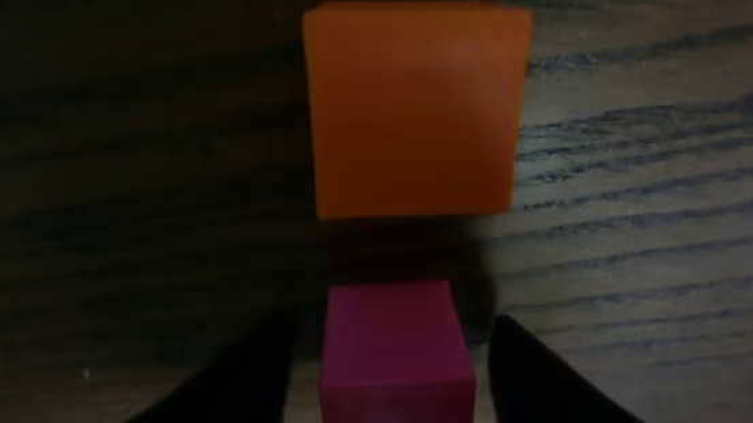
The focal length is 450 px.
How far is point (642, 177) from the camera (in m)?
0.09
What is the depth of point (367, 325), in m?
0.08
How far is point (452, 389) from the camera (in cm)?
7.2
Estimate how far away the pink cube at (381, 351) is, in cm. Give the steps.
Physical size ≈ 2.6 cm
Edges: (322, 351), (468, 351)
Size in pixels = 468 − 322 = 146 px
Distance = focal length × physical size / size in pixels = 450 × 2.6 / 146 = 8.0 cm
